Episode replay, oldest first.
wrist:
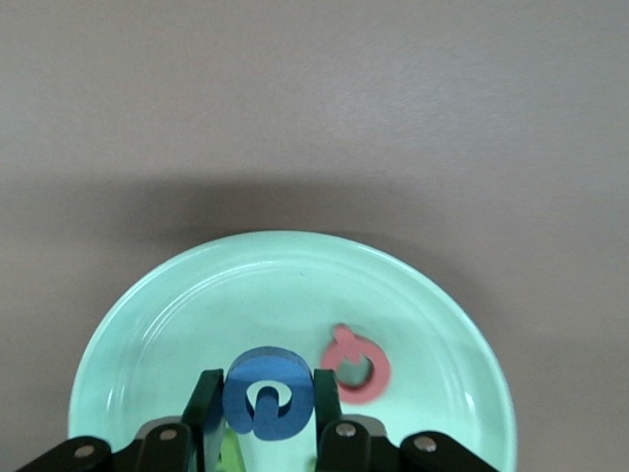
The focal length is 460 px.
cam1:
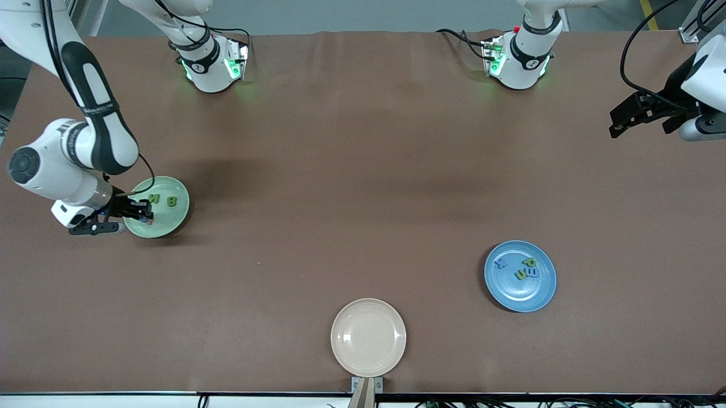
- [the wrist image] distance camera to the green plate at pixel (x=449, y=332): 20 cm
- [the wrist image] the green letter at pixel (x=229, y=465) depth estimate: 22 cm
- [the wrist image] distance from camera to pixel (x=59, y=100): 20 cm
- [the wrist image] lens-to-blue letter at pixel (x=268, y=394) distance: 15 cm
